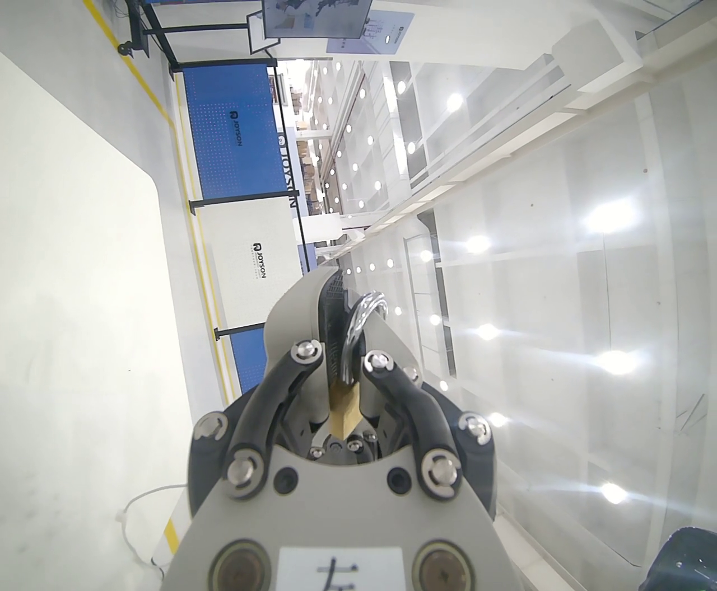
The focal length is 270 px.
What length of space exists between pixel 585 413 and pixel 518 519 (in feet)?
13.085

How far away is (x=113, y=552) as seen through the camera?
0.269m

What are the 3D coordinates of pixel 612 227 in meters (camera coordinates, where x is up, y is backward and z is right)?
(1.026, -3.791, 3.969)

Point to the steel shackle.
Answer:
(365, 312)

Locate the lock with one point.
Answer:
(344, 409)

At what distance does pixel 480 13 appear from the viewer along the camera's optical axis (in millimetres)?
2308

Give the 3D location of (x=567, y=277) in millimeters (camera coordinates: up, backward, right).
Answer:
(318, -4502, 3796)

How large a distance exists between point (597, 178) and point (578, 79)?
1.660m

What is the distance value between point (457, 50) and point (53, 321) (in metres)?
4.110

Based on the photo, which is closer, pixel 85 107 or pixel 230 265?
pixel 85 107

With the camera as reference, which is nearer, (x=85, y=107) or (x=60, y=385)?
(x=60, y=385)

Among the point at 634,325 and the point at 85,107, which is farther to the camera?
the point at 634,325

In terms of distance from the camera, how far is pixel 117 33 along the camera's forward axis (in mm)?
1417

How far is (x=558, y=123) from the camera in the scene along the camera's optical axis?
3.840 m

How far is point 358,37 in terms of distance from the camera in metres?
2.112

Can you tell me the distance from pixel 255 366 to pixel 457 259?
17.651 ft

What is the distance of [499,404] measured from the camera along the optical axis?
628.9 centimetres

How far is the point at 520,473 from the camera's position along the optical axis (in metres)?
6.132

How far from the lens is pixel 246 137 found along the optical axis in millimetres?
2667
